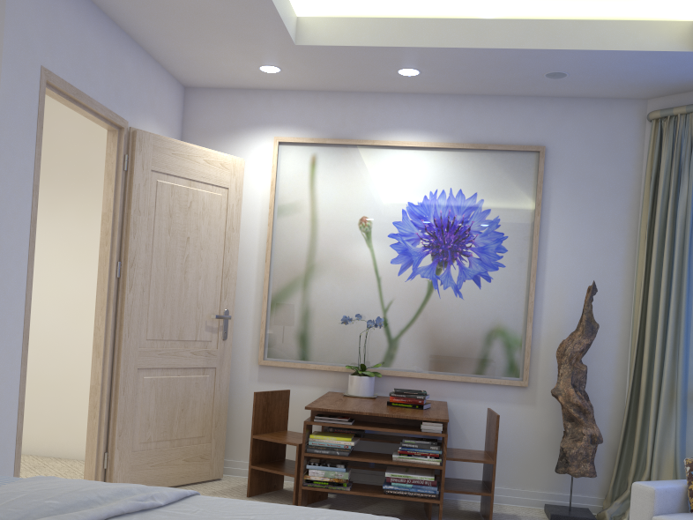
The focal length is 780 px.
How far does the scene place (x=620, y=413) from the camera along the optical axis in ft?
15.4

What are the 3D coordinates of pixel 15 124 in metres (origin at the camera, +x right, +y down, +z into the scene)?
(-1.34, -0.55, 3.16)

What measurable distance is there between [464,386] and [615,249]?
48.1 inches

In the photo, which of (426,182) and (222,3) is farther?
(426,182)

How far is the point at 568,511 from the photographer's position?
4465 mm

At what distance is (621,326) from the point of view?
473cm

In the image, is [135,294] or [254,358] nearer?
[135,294]

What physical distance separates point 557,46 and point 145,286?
251 cm

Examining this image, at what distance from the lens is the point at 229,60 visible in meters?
4.56

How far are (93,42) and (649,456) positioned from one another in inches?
145

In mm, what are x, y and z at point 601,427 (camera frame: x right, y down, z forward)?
(1535, 1011, 4696)

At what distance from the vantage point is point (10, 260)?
10.3 feet

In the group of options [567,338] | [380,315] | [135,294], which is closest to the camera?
[135,294]

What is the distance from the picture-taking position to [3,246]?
310cm

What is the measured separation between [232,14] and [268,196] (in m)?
1.42

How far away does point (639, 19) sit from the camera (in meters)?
4.18

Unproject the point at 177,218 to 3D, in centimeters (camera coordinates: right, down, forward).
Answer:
(-97, -24, 449)

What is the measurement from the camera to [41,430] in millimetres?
5097

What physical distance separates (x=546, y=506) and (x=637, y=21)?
2.70 m

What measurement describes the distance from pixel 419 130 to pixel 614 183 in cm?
121

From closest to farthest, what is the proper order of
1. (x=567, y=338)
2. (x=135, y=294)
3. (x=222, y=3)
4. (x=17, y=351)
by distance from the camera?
1. (x=17, y=351)
2. (x=222, y=3)
3. (x=135, y=294)
4. (x=567, y=338)

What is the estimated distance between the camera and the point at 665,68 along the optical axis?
426 centimetres

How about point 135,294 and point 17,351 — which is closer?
point 17,351
